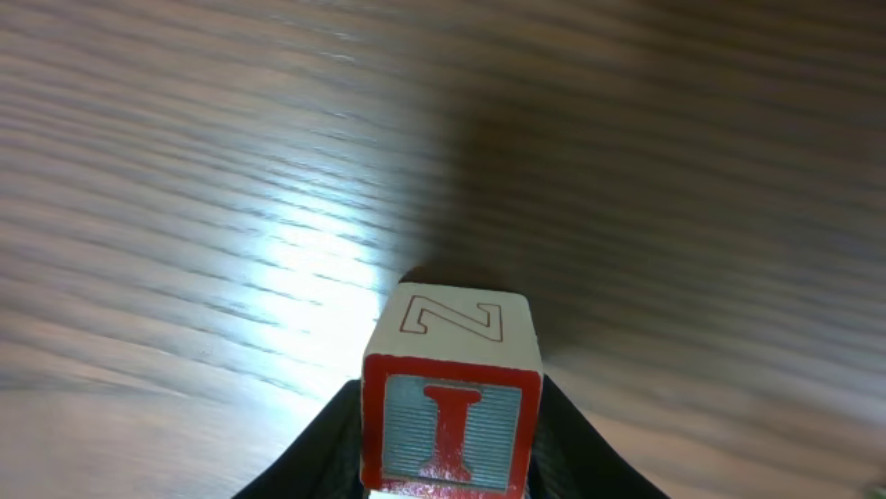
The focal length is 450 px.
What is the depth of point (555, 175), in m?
0.094
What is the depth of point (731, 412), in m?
0.109
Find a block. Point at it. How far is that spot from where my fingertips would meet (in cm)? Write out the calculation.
Where the fingertips would meet: pixel (437, 412), depth ≈ 9.5 cm
Block: pixel (453, 376), depth ≈ 7.3 cm
Ahead = object depth − fingertip depth = 7.3 − 9.5 = -2.2 cm
Right of the fingertips ≈ 0.3 cm
Down from the fingertips ≈ -1.4 cm
Total distance = √(ahead² + right² + down²) = √((-2.2)² + 0.3² + (-1.4)²) = 2.6 cm
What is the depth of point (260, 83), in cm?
9.1
